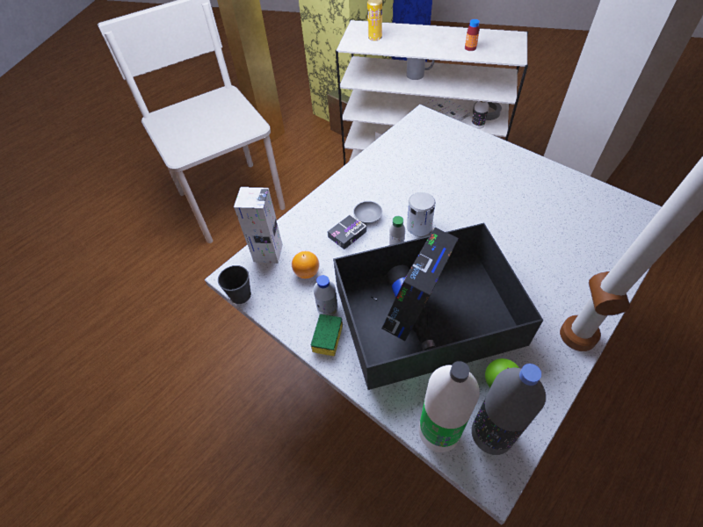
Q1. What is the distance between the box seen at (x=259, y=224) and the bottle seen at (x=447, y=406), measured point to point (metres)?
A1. Measured point to point, the box seen at (x=259, y=224) and the bottle seen at (x=447, y=406) are 0.64 meters apart.

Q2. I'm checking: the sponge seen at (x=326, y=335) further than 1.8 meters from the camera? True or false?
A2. false

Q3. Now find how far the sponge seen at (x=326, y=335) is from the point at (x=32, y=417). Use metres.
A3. The point at (x=32, y=417) and the sponge seen at (x=326, y=335) are 1.29 meters apart.

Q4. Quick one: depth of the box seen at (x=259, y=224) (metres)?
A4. Looking through the camera, the box seen at (x=259, y=224) is about 1.15 meters away.

